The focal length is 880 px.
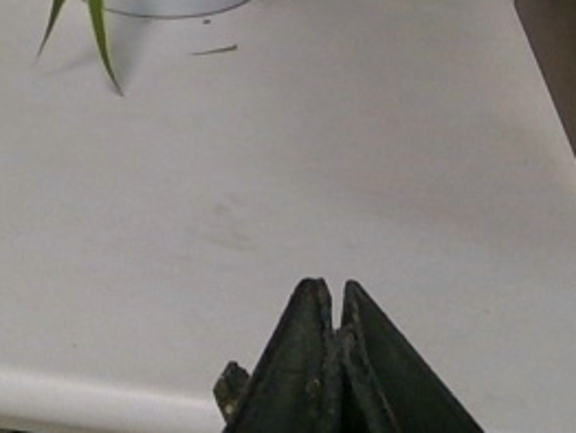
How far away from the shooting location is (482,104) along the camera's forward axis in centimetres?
49.7

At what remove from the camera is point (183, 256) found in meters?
0.371

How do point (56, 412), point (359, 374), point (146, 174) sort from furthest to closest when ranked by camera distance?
point (146, 174), point (56, 412), point (359, 374)

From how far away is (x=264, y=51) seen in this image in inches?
20.66

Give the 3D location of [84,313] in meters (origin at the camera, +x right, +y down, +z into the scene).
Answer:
(-0.079, 0.037, 0.340)

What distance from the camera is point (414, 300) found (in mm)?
363

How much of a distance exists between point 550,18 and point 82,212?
0.301m

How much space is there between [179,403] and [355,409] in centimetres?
23.9

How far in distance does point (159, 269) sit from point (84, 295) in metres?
0.033

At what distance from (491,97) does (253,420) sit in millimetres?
453

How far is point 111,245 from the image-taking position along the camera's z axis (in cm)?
37.4

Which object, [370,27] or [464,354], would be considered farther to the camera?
[370,27]

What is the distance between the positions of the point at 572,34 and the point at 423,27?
113 mm

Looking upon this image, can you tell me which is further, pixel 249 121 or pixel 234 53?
pixel 234 53

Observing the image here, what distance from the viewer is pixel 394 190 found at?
42.3cm

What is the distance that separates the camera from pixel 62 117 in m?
0.448

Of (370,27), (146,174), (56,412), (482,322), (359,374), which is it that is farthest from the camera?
(370,27)

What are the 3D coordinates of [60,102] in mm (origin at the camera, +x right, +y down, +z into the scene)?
(-122, -61, 460)

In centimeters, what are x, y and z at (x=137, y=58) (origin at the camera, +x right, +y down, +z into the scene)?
(-8.8, -9.2, 50.3)

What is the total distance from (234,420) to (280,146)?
374 mm

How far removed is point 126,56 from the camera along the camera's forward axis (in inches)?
19.86

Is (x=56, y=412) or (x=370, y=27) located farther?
(x=370, y=27)

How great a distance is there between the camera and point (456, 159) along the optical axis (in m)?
0.448
